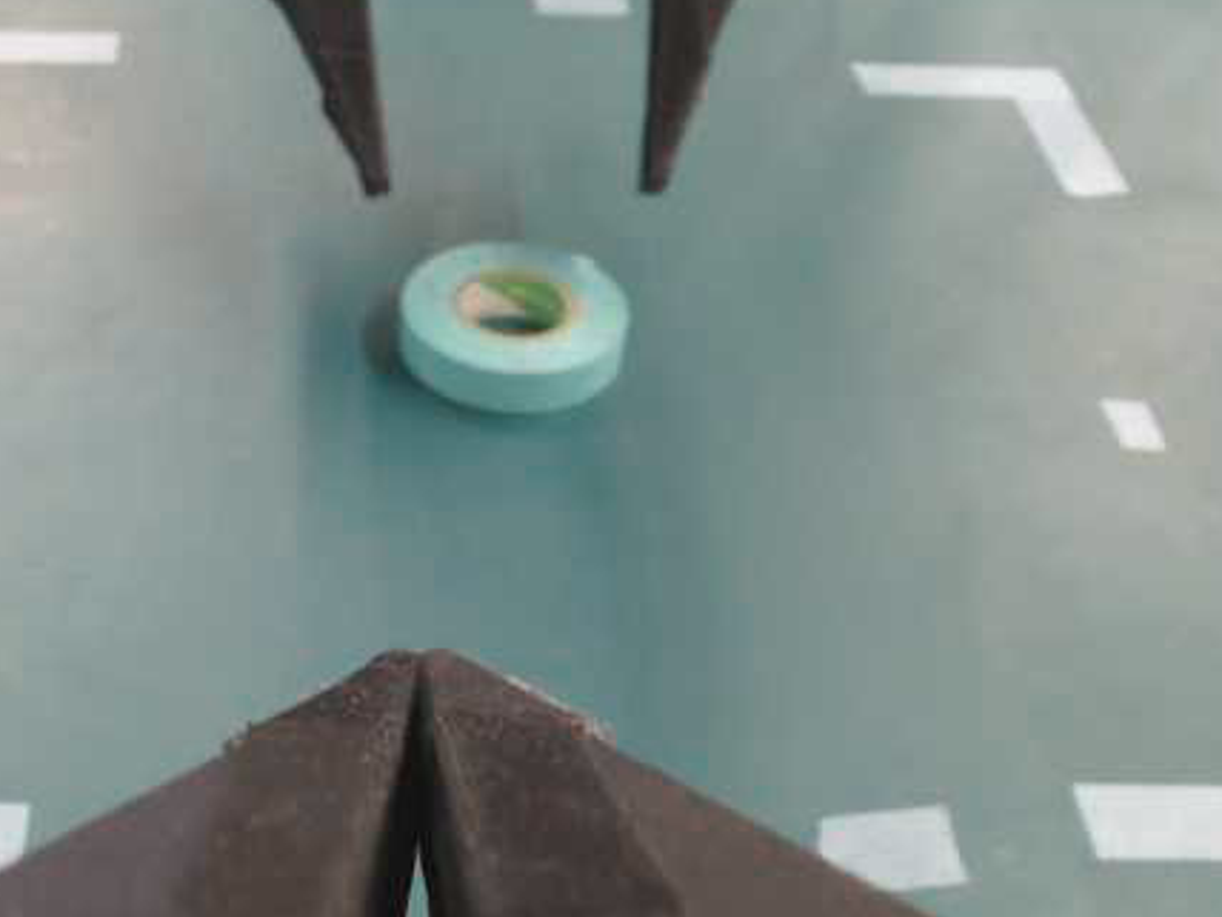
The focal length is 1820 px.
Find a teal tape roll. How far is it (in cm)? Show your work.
Position in the image: (512, 327)
Edges: (401, 328), (626, 328)
Size in pixels = 626 − 401 = 225 px
Physical size ≈ 5.4 cm
Distance from the camera = focal length × physical size / size in pixels = 1820 × 5.4 / 225 = 43.7 cm
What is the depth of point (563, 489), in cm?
40.4
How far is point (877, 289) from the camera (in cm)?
46.6
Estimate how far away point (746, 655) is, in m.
0.368
